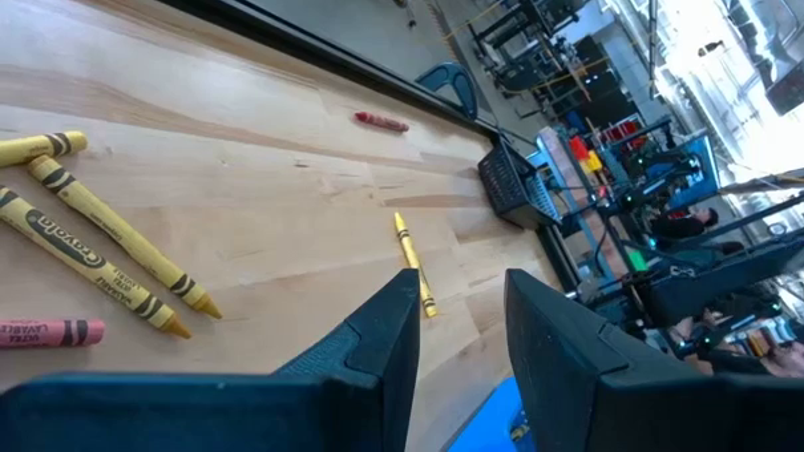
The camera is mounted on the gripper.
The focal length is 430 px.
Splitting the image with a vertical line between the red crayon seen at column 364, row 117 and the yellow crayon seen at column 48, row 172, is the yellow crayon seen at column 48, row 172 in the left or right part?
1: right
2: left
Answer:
2: left
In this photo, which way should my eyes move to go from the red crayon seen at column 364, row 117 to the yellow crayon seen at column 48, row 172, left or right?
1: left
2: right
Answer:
1: left
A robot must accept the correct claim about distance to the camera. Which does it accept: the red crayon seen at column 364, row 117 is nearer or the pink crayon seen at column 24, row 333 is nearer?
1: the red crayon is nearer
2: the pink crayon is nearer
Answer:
2: the pink crayon is nearer
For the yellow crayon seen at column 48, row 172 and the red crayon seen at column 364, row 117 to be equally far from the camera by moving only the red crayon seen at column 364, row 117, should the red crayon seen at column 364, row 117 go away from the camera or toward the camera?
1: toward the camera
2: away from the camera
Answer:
1: toward the camera
